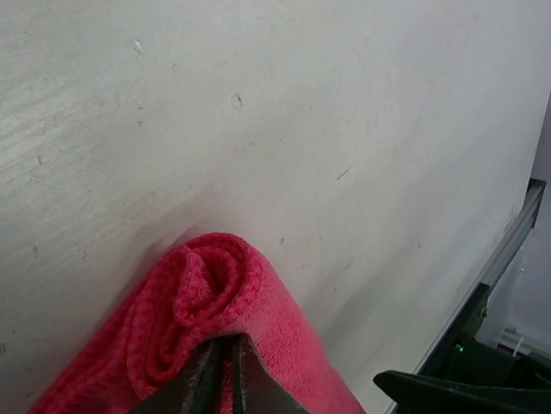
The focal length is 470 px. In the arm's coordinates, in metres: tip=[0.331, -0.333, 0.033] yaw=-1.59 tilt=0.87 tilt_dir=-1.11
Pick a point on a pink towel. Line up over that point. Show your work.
Pink towel: at (212, 288)
Spot straight below the gripper: (178, 308)
Gap right in the image ≈ -0.002 m
Gap up in the image ≈ 0.018 m
Image right, in the arm's axes = (cos(yaw), sin(yaw)) = (cos(-1.59), sin(-1.59)) = (-0.019, -1.000)
Image up, in the arm's axes = (-sin(yaw), cos(yaw)) = (1.000, -0.019)
Move = gap right × image right + gap up × image up = -0.002 × (-0.019, -1.000) + 0.018 × (1.000, -0.019) = (0.018, 0.002) m
Goal = tip + move = (0.331, -0.333) + (0.018, 0.002) = (0.349, -0.331) m
Distance to move = √(0.018² + 0.002²) = 0.018 m
Already lined up (within 0.02 m)? 0.018 < 0.02, so yes
